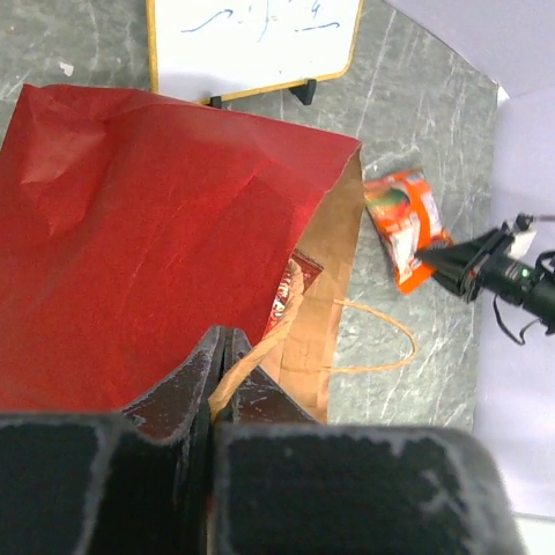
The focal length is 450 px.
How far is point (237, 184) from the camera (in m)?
0.21
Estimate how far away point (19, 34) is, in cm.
39.6
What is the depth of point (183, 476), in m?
0.06
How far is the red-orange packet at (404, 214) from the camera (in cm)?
66.9
